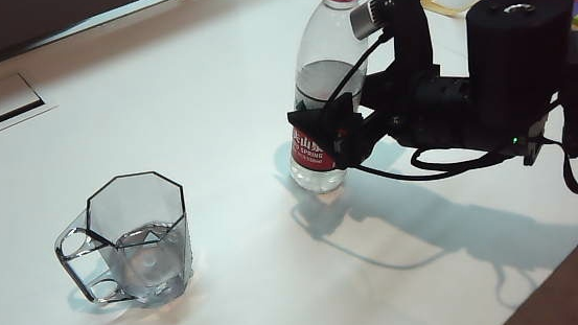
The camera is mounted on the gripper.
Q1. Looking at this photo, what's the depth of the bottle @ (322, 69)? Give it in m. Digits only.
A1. 0.411

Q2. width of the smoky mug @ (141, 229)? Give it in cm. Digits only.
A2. 10.4

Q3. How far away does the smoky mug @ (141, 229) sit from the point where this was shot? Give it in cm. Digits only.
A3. 44.8

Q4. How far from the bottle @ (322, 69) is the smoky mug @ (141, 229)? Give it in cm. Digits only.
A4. 22.0

